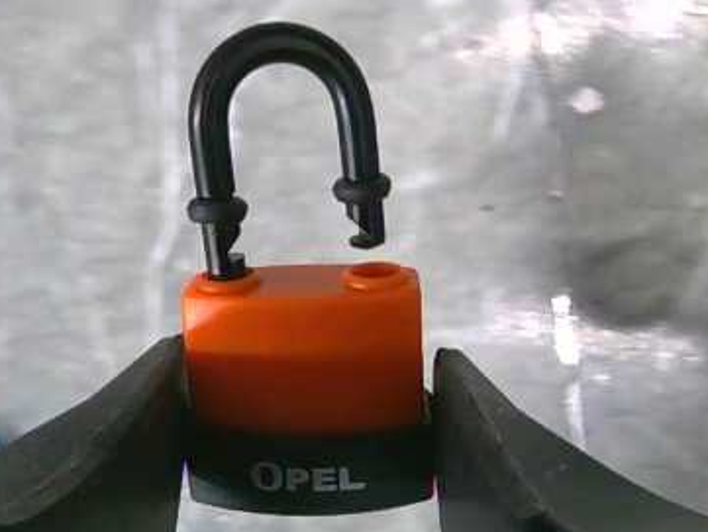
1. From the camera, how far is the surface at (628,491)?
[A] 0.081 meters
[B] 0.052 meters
A
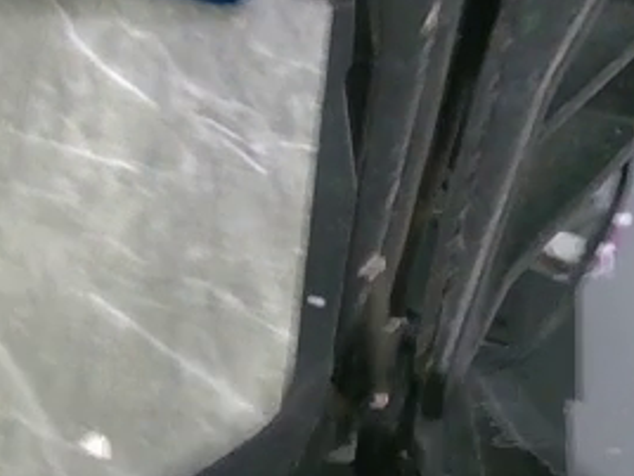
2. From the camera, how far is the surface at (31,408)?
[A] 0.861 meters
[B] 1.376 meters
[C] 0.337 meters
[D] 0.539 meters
C
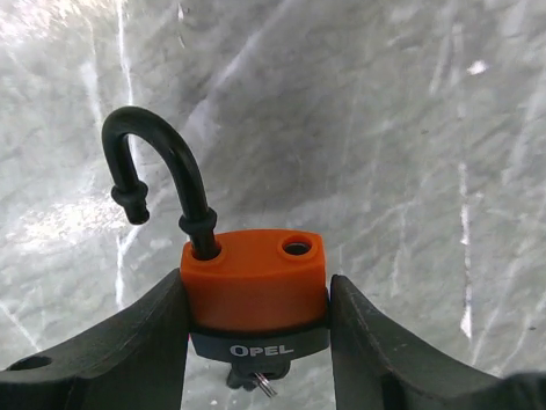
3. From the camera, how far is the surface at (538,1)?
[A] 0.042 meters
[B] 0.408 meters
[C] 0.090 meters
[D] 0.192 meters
D
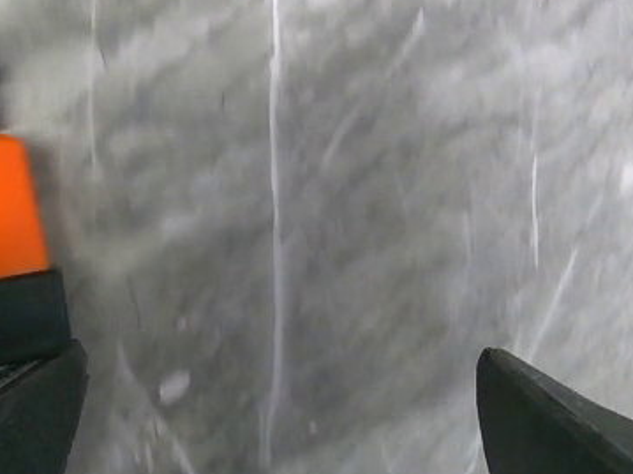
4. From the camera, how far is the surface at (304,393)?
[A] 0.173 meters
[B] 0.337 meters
A
